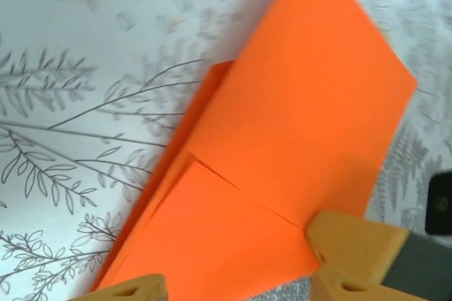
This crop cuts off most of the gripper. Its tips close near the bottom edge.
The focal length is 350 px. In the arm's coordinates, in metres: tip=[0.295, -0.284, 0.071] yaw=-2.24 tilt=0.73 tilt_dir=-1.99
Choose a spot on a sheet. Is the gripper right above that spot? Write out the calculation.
Sheet: pixel (149, 15)
Spot straight below the gripper: (144, 223)
Error right in the picture ~ 0.012 m
Error up in the picture ~ 0.076 m
Picture right, in the arm's axes = (cos(yaw), sin(yaw)) = (cos(-2.24), sin(-2.24)) = (-0.620, -0.784)
Picture up, in the arm's axes = (-sin(yaw), cos(yaw)) = (0.784, -0.620)
Move = error right * picture right + error up * picture up = 0.012 * (-0.620, -0.784) + 0.076 * (0.784, -0.620) = (0.052, -0.057) m
Goal = tip + move = (0.295, -0.284) + (0.052, -0.057) = (0.347, -0.341) m
Length of the move = sqrt(0.052**2 + (-0.057)**2) = 0.077 m
Lined up (within 0.02 m)? 0.077 >= 0.02, so no
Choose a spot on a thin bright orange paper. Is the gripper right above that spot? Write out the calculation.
Thin bright orange paper: pixel (293, 133)
Spot straight below the gripper: (144, 223)
Error right in the picture ~ 0.067 m
Error up in the picture ~ 0.028 m
Picture right, in the arm's axes = (cos(yaw), sin(yaw)) = (cos(-2.24), sin(-2.24)) = (-0.620, -0.784)
Picture up, in the arm's axes = (-sin(yaw), cos(yaw)) = (0.784, -0.620)
Move = error right * picture right + error up * picture up = 0.067 * (-0.620, -0.784) + 0.028 * (0.784, -0.620) = (-0.020, -0.070) m
Goal = tip + move = (0.295, -0.284) + (-0.020, -0.070) = (0.275, -0.354) m
Length of the move = sqrt((-0.020)**2 + (-0.070)**2) = 0.073 m
Lined up (within 0.02 m)? 0.073 >= 0.02, so no
